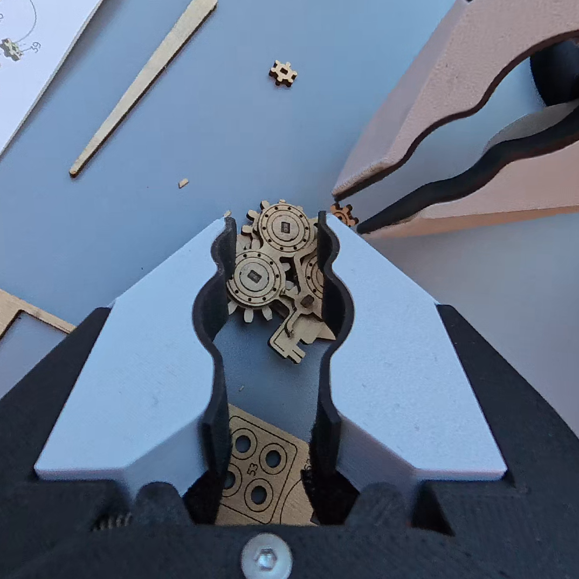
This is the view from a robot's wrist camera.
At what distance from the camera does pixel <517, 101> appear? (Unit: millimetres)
It's roughly 232 mm from the lens.
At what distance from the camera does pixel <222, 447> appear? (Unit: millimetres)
It's roughly 88 mm from the lens.
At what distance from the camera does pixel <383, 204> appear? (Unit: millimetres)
It's roughly 184 mm from the lens.
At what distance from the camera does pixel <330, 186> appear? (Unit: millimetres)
It's roughly 178 mm from the lens.
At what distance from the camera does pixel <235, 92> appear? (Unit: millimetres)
It's roughly 174 mm from the lens.
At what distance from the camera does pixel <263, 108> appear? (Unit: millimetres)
It's roughly 177 mm from the lens.
